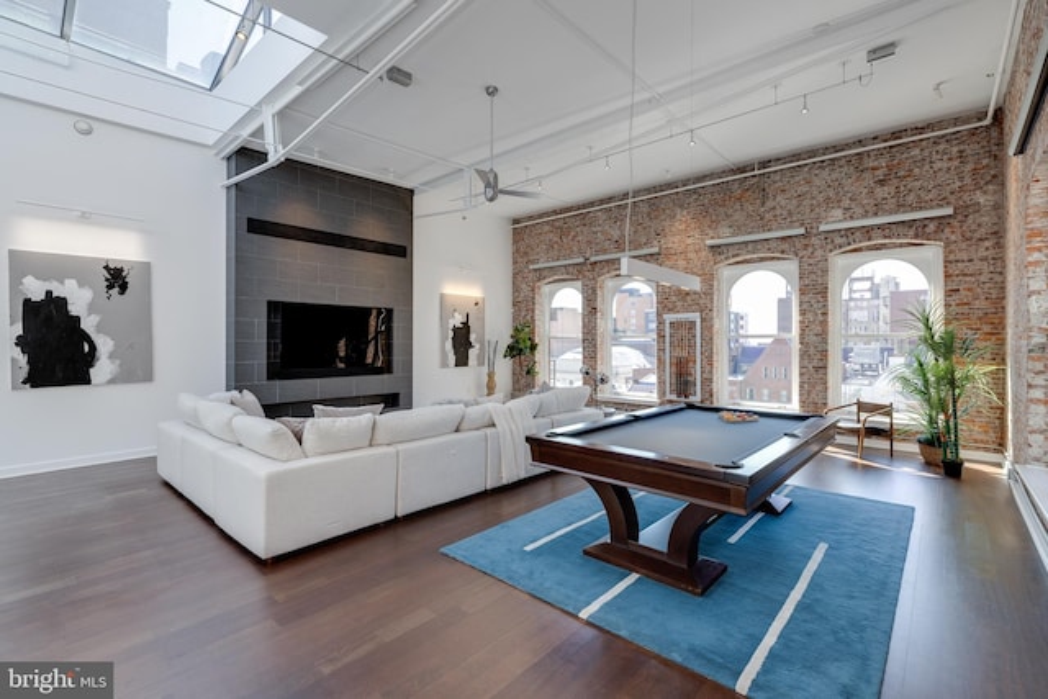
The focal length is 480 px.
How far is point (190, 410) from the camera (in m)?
4.516
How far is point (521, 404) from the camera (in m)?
4.842
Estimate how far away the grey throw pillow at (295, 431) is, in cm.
356.8
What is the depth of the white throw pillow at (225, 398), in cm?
504.7
